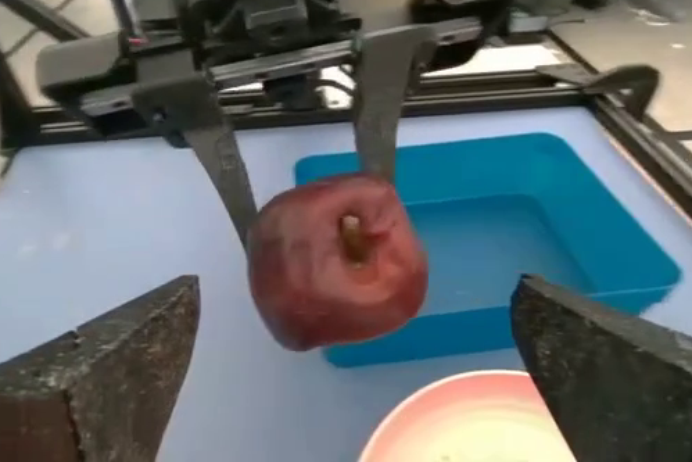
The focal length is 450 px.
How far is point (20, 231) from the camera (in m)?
0.465
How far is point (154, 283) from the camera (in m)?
0.403
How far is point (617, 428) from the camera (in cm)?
7.3
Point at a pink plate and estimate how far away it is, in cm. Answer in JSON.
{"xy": [474, 419], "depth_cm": 27.5}
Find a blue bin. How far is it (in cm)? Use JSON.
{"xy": [515, 211], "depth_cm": 43.5}
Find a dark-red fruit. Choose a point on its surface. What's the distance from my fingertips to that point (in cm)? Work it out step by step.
Where the fingertips would meet: pixel (352, 291), depth ≈ 10.9 cm
Dark-red fruit: pixel (336, 251), depth ≈ 13.7 cm
Forward = object depth - fingertip depth = 13.7 - 10.9 = 2.8 cm
Right of the fingertips ≈ -0.2 cm
Down from the fingertips ≈ -0.7 cm
Straight-line distance = √(forward² + right² + down²) = √(2.8² + (-0.2)² + (-0.7)²) = 2.9 cm
